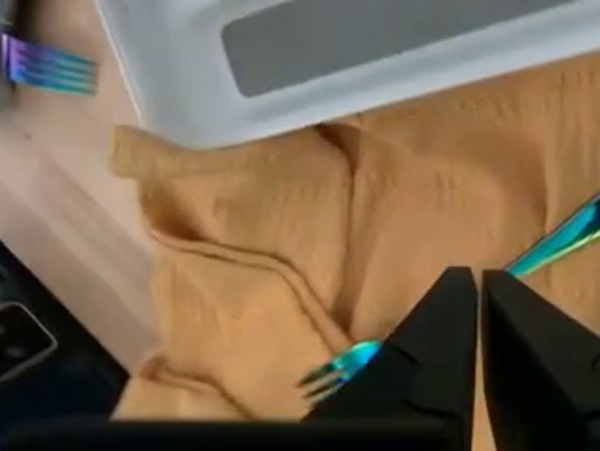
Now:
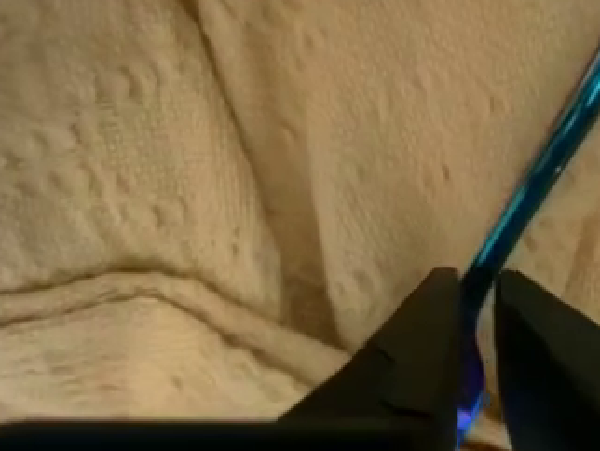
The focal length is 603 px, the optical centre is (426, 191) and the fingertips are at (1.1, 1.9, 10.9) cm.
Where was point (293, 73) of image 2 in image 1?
[382, 211]
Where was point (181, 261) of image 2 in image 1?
[299, 266]
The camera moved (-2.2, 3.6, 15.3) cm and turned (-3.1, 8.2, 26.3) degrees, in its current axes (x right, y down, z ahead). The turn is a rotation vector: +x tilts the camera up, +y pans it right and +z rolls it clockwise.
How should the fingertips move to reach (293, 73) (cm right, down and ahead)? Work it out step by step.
In image 1: (382, 211)
Lens distortion: small
Without the rotation = (382, 211) rotated by (3.1, -8.2, -26.3) degrees = (303, 217)
Parallax in y = 217 - 73 = 144 px
Pixels from centre = 217 - 191 = 26 px
Depth = (focal length * move down - pixels from centre * move ahead) / parallax = (603 * 3.6 - 26 * 15.3) / 144 = (2170.8 - 397.8) / 144 = 1773 / 144 = 12.3 cm
Right of the camera = (x - centre x) * depth / focal length = (293 - 426) * 12.3 / 603 = -2.7 cm
Down from the camera = (y - centre y) * depth / focal length = (73 - 191) * 12.3 / 603 = -2.4 cm
From the fingertips = (right, down, depth) - fingertips = (-2.7, -2.4, 12.3) - (1.1, 1.9, 10.9) = (-3.8, -4.3, 1.4) cm
Would closing now pinch that exact spot? no
